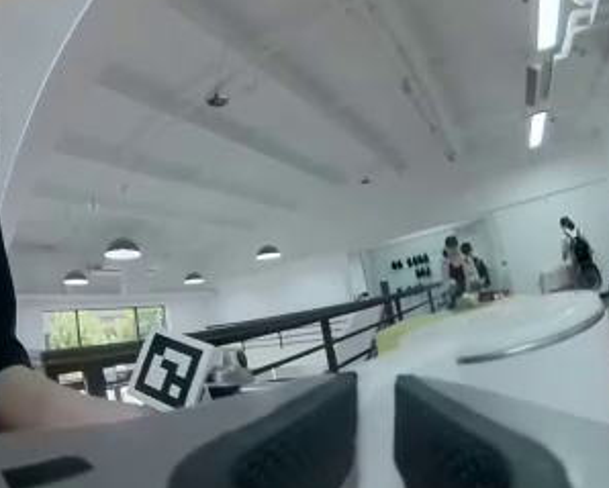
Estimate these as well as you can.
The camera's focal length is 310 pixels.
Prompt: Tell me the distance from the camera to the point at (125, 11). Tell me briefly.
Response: Close to 2.37 metres.

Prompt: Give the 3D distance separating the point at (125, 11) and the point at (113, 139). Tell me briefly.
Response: Around 2.46 metres, point to point.

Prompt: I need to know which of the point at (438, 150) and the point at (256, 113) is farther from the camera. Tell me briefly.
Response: the point at (438, 150)

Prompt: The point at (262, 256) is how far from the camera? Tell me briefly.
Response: 7.49 metres.

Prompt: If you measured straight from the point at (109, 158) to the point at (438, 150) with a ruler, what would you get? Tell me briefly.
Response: approx 6.16 metres

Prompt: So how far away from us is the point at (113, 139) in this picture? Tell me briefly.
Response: About 4.44 metres from the camera.

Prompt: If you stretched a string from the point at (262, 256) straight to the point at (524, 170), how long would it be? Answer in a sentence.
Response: That's roughly 6.12 metres.

